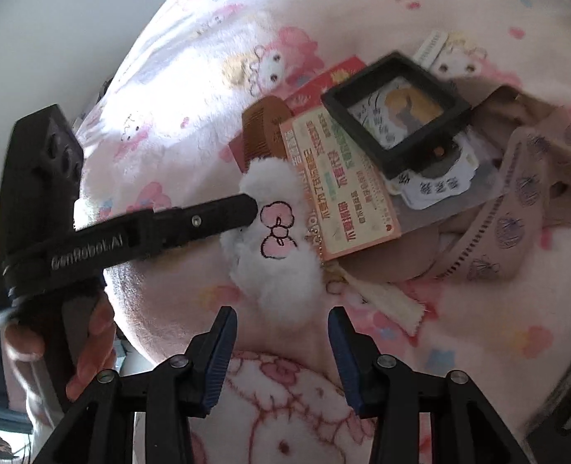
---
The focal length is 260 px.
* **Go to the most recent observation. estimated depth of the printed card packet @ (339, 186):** 143 millimetres.
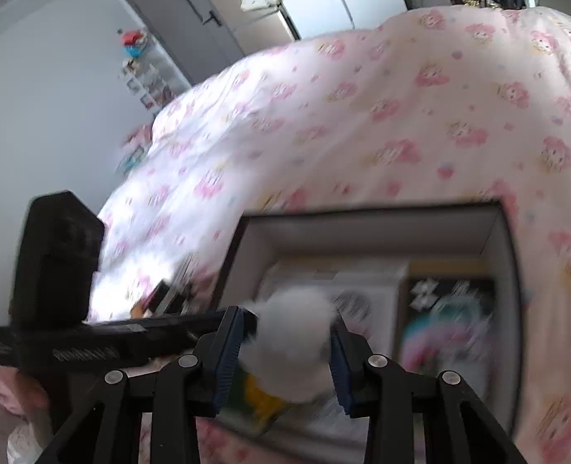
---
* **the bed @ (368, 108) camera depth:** 479 millimetres.
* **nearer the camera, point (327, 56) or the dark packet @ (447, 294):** The dark packet @ (447, 294).
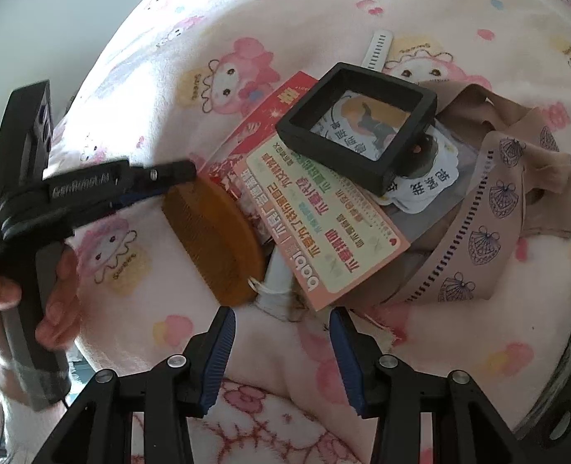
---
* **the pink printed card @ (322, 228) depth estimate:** 124 millimetres.
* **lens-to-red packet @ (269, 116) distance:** 170 millimetres.
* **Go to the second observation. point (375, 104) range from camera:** 472 millimetres.
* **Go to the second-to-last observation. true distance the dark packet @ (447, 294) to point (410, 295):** 38 millimetres.
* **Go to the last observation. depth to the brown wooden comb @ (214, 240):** 159 millimetres.
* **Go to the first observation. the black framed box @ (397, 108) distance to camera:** 135 millimetres.
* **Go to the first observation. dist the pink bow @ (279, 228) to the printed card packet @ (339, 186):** 42 millimetres.
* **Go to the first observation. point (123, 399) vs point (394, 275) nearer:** Point (123, 399).
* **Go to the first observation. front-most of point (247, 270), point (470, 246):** Point (470, 246).
